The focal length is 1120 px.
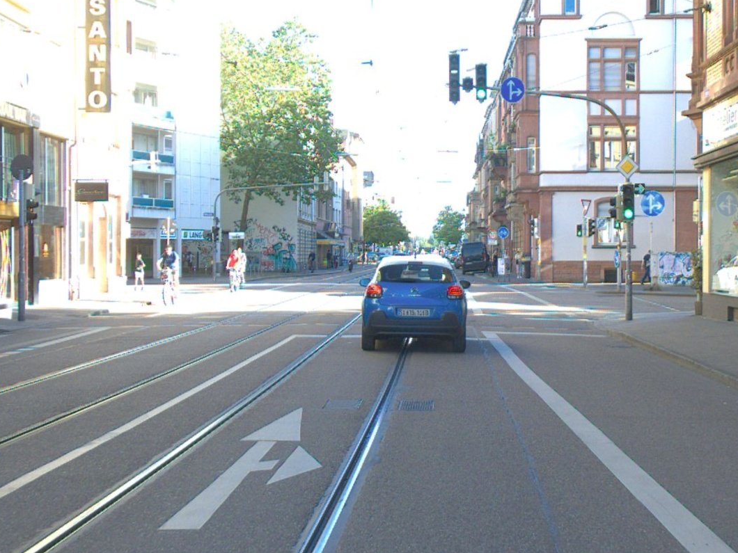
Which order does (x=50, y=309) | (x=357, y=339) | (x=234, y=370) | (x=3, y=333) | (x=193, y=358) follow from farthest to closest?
(x=50, y=309)
(x=3, y=333)
(x=357, y=339)
(x=193, y=358)
(x=234, y=370)

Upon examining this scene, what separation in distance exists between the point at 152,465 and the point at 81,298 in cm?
2955

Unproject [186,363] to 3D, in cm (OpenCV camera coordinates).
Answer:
(-258, 117, 1610)

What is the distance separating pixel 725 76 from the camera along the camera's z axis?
23.1 m

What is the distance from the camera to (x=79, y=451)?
8.90 metres

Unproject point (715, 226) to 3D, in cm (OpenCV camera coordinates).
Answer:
(768, -106, 2453)

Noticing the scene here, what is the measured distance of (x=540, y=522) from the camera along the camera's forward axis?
6506mm

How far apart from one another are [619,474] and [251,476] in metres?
2.60

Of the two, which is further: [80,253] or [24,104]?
[80,253]

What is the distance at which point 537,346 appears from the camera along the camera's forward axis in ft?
62.0

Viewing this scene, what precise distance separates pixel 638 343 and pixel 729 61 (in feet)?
22.1

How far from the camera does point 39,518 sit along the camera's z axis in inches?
265

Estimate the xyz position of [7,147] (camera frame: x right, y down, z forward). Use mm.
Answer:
(-10086, -3447, 32035)

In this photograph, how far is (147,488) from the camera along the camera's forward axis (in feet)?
24.7

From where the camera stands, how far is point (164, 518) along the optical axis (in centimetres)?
666

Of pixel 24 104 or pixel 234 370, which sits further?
pixel 24 104

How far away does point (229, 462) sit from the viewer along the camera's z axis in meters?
8.42

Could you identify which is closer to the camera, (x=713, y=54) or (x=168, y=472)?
(x=168, y=472)

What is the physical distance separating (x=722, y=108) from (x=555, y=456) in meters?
16.6

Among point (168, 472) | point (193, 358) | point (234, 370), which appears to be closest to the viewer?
point (168, 472)

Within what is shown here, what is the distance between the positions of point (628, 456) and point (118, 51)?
36.4 m

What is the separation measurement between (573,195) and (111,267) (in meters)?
27.3

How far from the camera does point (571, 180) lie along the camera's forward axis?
5927 cm
